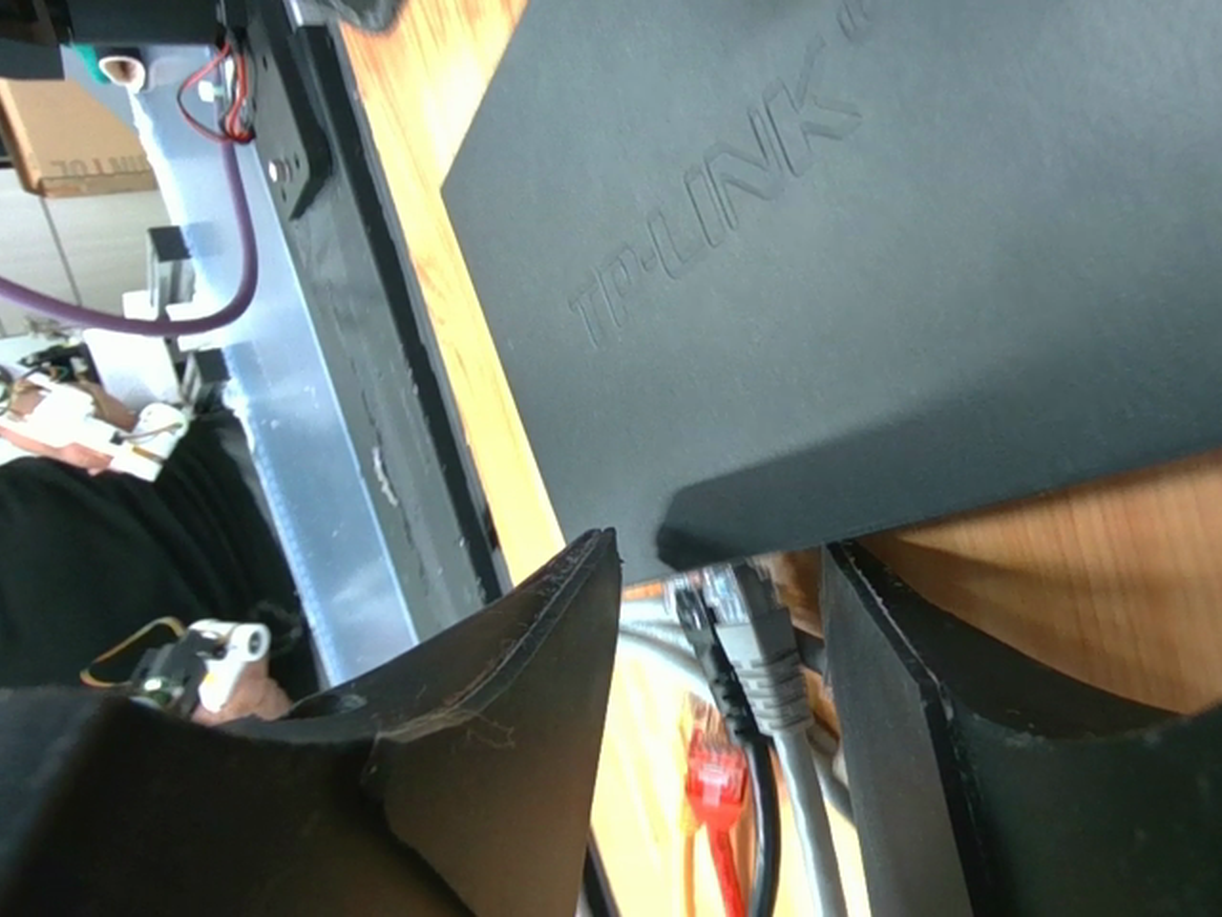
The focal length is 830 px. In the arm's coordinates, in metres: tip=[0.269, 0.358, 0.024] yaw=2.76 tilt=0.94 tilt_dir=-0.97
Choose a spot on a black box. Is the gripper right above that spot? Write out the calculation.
Black box: at (925, 258)
Going straight down, the gripper lands at: (727, 550)
Error right in the image ≈ 0.045 m
Error up in the image ≈ 0.059 m
Image right, in the arm's axes = (cos(yaw), sin(yaw)) = (cos(2.76), sin(2.76)) = (-0.928, 0.372)
Image up, in the arm's axes = (-sin(yaw), cos(yaw)) = (-0.372, -0.928)
Move = error right · image right + error up · image up = 0.045 · (-0.928, 0.372) + 0.059 · (-0.372, -0.928) = (-0.064, -0.038) m
New position = tip + move = (0.269, 0.358) + (-0.064, -0.038) = (0.205, 0.320) m
Length of the move = √((-0.064)² + (-0.038)²) = 0.074 m
Lined up (within 0.02 m)? 0.074 ≥ 0.02, so no
